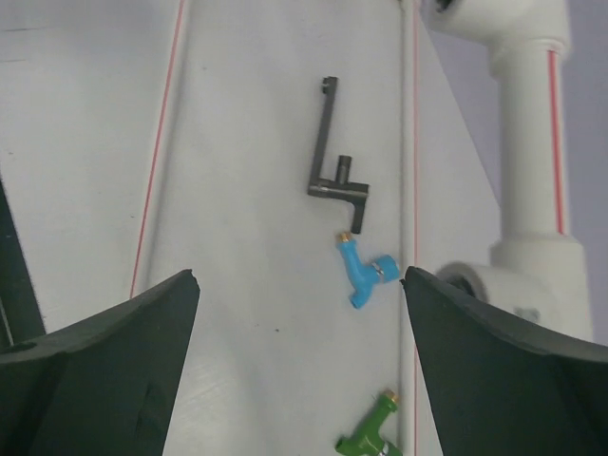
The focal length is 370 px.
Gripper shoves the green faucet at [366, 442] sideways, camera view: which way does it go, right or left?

right

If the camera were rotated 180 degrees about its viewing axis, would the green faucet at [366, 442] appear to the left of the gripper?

yes

